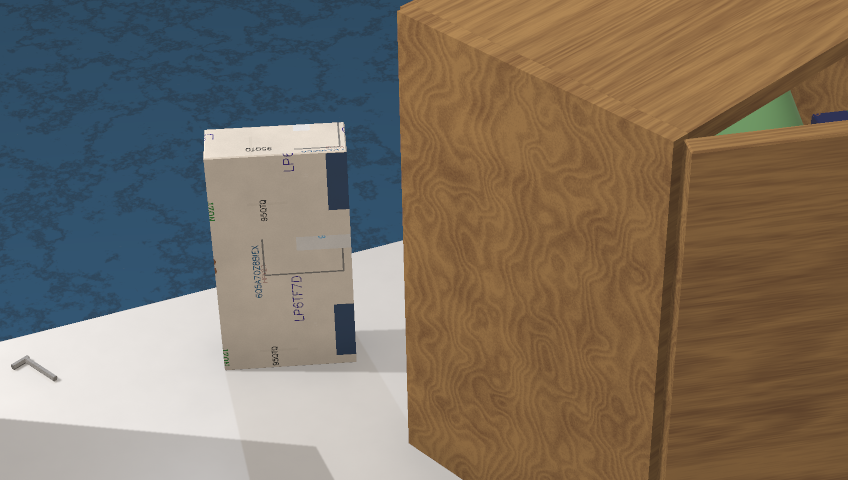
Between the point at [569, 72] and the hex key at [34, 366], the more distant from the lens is the hex key at [34, 366].
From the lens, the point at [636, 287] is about 98.3 centimetres away.
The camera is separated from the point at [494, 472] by 116.3 centimetres.
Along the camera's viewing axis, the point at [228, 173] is 119.7 centimetres out.
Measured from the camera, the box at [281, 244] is 123.3 centimetres away.
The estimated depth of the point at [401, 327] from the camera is 133.1 centimetres.
